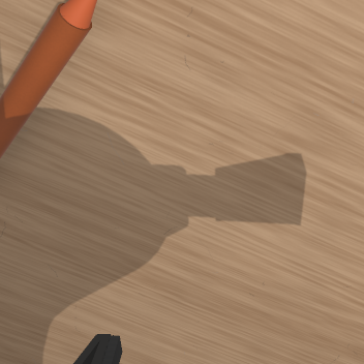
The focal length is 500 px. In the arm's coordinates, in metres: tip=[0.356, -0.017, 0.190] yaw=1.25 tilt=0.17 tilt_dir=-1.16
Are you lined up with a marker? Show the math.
Marker: pixel (26, 89)
Spot straight below the gripper: (312, 90)
Error right in the picture: about -0.117 m
Error up in the picture: about 0.000 m
Picture right, in the arm's axes = (cos(yaw), sin(yaw)) = (cos(1.25), sin(1.25)) = (0.315, 0.949)
Picture up, in the arm's axes = (-sin(yaw), cos(yaw)) = (-0.949, 0.315)
Move = error right * picture right + error up * picture up = -0.117 * (0.315, 0.949) + 0.000 * (-0.949, 0.315) = (-0.037, -0.111) m
Target = tip + move = (0.356, -0.017) + (-0.037, -0.111) = (0.319, -0.128) m
Length of the move = sqrt((-0.037)^2 + (-0.111)^2) = 0.117 m
Lined up (within 0.02 m)? 0.117 >= 0.02, so no
